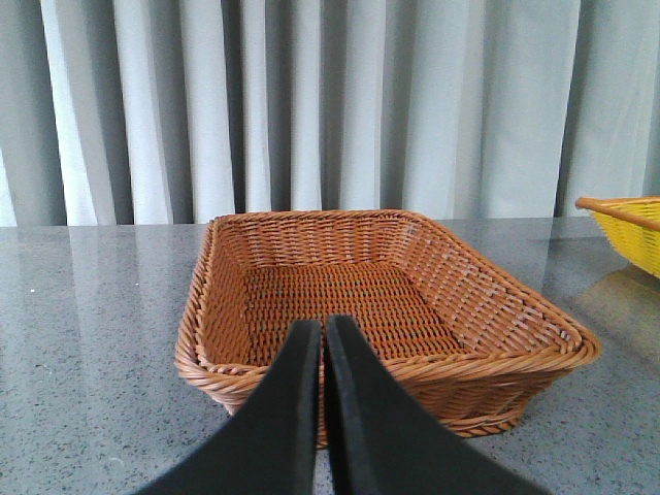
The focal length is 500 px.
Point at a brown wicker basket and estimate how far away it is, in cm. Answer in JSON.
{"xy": [382, 310], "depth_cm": 45.5}
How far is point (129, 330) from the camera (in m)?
0.43
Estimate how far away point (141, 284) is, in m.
0.53
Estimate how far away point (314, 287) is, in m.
0.50
